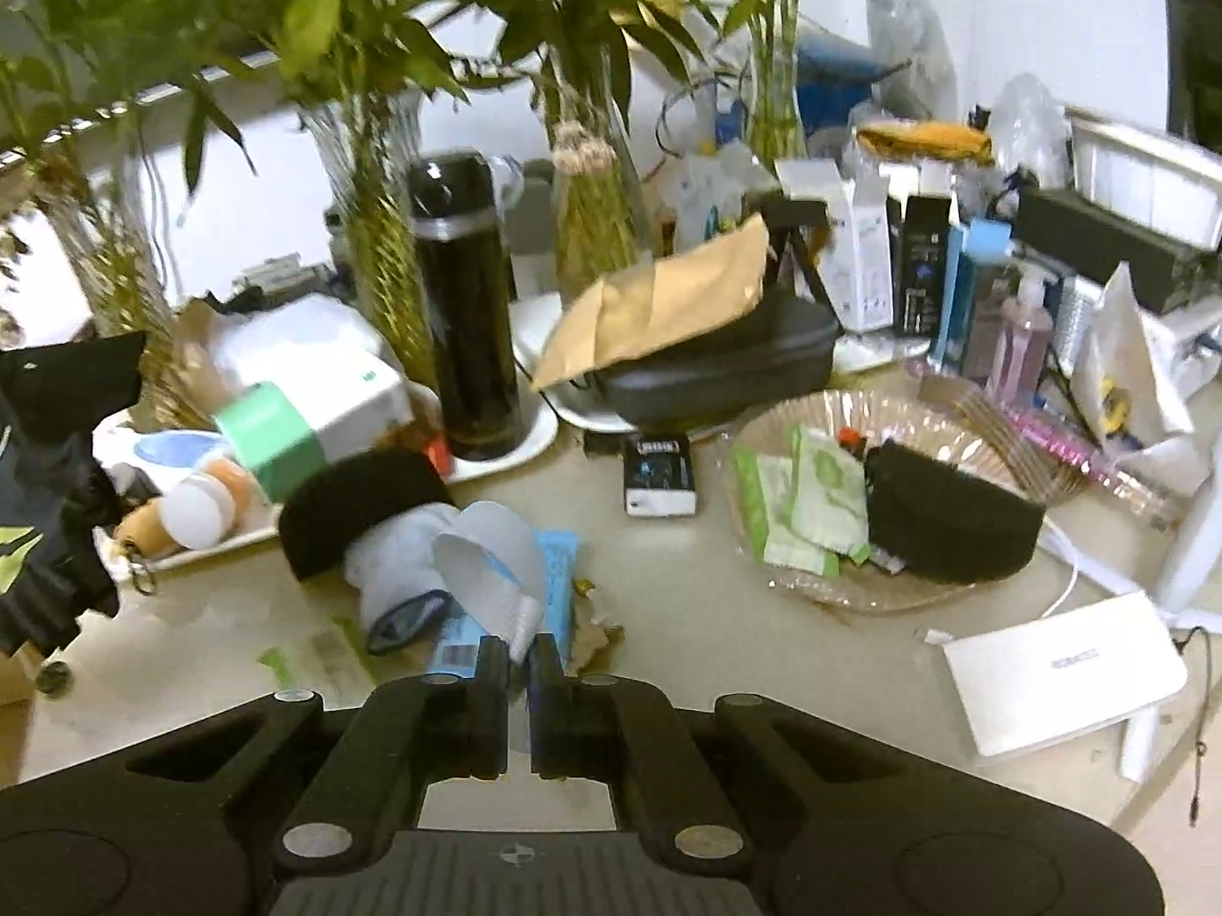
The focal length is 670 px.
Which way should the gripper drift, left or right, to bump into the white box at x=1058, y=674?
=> Right.
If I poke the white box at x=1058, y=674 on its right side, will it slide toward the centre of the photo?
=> Yes.
